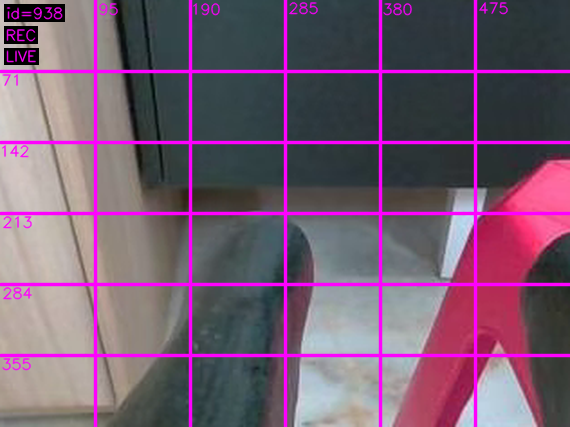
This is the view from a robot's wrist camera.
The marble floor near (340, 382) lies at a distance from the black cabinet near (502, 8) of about 0.437 m.
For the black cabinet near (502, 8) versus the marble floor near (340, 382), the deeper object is the marble floor.
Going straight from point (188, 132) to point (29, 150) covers 0.204 m.
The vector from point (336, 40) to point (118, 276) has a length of 0.272 m.
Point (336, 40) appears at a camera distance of 0.638 m.
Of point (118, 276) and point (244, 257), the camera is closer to point (244, 257).
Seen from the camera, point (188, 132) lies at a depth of 0.693 m.
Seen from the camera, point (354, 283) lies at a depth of 0.939 m.
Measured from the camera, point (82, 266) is 0.575 m away.
